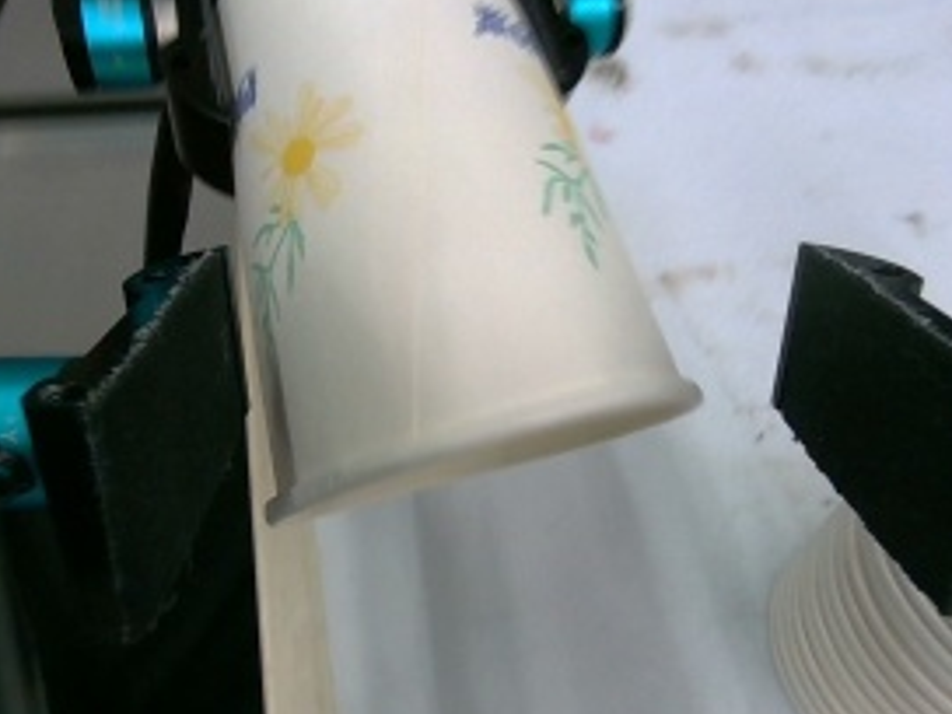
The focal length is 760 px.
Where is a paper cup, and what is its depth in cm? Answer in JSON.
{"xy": [463, 351], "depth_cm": 8.9}
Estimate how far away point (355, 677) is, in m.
0.192
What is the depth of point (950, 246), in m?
0.305
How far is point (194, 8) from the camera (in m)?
0.116
